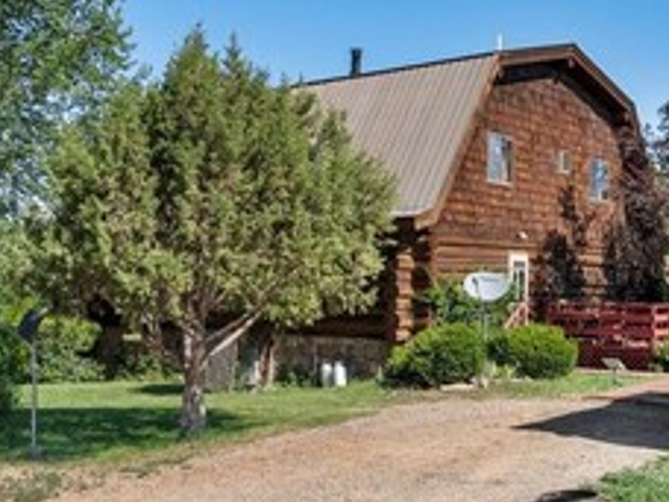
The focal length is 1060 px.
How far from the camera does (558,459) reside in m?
13.0

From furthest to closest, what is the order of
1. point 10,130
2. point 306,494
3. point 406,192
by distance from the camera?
point 406,192 > point 10,130 > point 306,494

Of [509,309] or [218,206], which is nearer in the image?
[218,206]

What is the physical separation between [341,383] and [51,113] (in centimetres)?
838

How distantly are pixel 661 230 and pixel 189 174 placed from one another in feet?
66.6

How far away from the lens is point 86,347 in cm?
2880

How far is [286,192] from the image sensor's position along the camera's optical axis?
46.9 ft

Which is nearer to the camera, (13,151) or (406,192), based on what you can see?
(13,151)

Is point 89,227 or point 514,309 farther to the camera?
point 514,309

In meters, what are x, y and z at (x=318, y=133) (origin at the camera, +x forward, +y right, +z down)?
(16.00, -0.24, -1.74)

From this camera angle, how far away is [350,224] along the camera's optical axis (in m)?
15.5

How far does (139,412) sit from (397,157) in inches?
333

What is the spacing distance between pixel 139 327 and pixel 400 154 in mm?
10369

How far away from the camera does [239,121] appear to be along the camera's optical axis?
553 inches

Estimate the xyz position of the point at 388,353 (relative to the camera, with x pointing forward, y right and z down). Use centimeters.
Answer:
(2265, 116, 222)

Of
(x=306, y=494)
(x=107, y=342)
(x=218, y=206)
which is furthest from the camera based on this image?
(x=107, y=342)

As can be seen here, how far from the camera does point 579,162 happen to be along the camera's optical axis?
93.0 ft

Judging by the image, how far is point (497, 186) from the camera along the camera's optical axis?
984 inches

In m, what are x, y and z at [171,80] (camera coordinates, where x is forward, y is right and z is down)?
(14.24, -2.17, -2.25)

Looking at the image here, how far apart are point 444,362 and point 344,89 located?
388 inches

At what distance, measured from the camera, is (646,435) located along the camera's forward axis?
14.4 meters

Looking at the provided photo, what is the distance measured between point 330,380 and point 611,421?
853 centimetres

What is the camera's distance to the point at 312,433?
15.1 m
